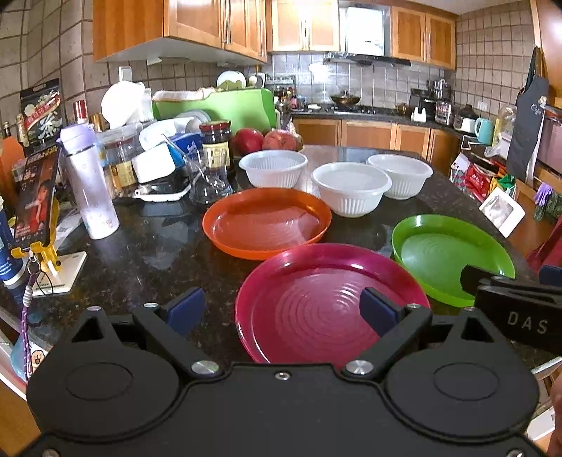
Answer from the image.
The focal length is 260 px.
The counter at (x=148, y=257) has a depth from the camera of 13.2 inches.
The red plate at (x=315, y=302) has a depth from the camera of 10.2 inches.
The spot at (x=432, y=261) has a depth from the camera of 12.1 inches.
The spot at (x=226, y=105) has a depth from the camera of 28.4 inches.
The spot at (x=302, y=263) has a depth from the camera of 12.0 inches.
